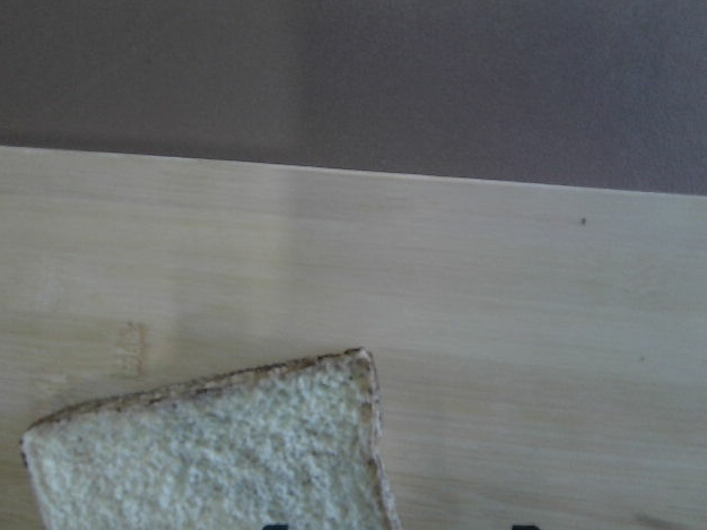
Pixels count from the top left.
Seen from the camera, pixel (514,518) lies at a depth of 160 millimetres.
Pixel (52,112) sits 185 millimetres from the camera.
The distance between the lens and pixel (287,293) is 165 millimetres.
